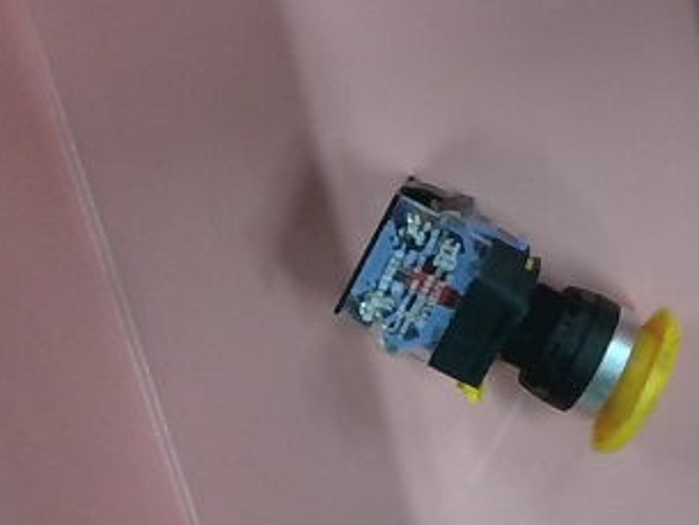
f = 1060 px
Query: depth of the button located at (509, 324)
A. 0.242 meters B. 0.459 meters
Result: A
Query: Compute the depth of the pink tray located at (111, 161) in camera coordinates.
A. 0.190 meters B. 0.273 meters
Result: B
Query: Estimate the distance from the camera to the spot at (118, 152).
A. 0.273 meters B. 0.156 meters C. 0.090 meters
Result: A
Query: The spot at (340, 496) — depth?
A. 0.472 meters B. 0.290 meters C. 0.110 meters D. 0.179 meters
Result: B
Query: Length of the straight line joining the pink tray located at (111, 161) and the button located at (509, 324)?
A. 0.216 meters B. 0.053 meters C. 0.107 meters
Result: C
Query: Less than 0.58 meters between the lens and the spot at (145, 269)?
A. No B. Yes
Result: B
Query: How far is the spot at (115, 303) away from the spot at (118, 152)?
A. 0.039 meters B. 0.004 meters C. 0.018 meters D. 0.009 meters
Result: A
Query: Quick one: depth of the spot at (63, 381)?
A. 0.358 meters B. 0.250 meters
Result: B
